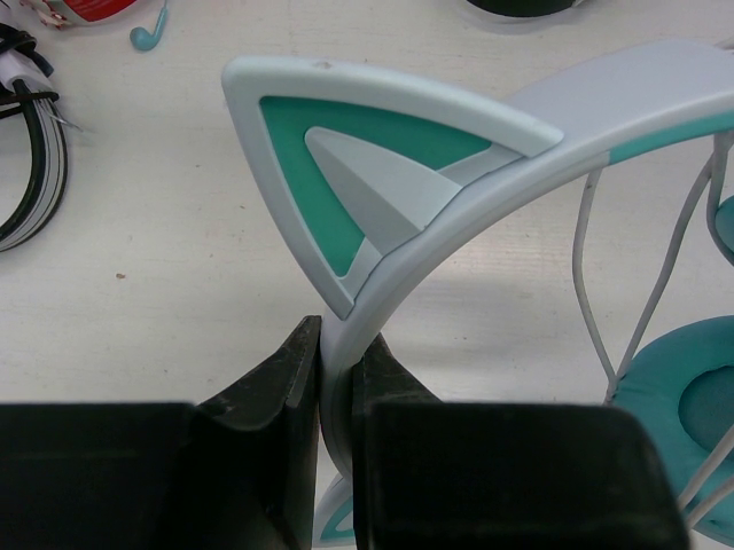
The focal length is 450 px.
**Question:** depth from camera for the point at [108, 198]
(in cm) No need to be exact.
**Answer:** about 34 centimeters

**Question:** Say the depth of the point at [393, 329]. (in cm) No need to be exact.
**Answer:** about 33 centimeters

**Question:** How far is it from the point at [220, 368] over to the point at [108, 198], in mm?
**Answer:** about 156 millimeters

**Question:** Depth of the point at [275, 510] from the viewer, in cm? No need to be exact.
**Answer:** about 7 centimeters

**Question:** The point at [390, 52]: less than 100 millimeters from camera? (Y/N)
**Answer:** N

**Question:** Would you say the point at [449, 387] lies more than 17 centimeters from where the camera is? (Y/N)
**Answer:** Y

